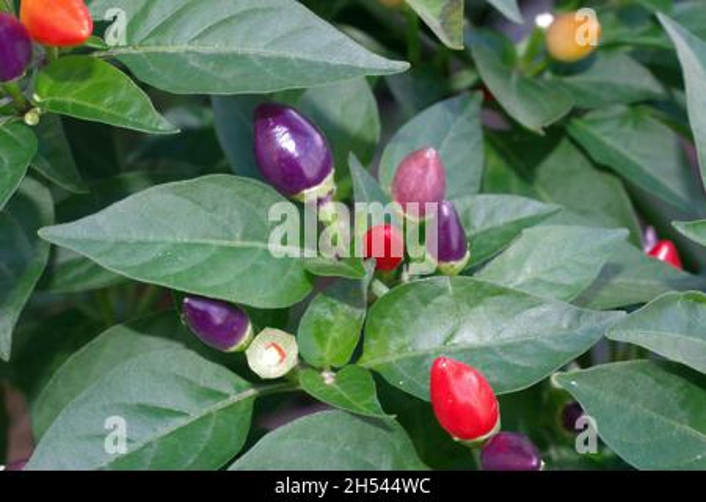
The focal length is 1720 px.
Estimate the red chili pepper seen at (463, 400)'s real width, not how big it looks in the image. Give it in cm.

The red chili pepper seen at (463, 400) is roughly 1 centimetre across.

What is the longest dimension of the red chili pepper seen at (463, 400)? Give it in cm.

At its longest, the red chili pepper seen at (463, 400) measures roughly 2 centimetres.

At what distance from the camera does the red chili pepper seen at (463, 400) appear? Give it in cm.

Measured from the camera, the red chili pepper seen at (463, 400) is 32 centimetres away.

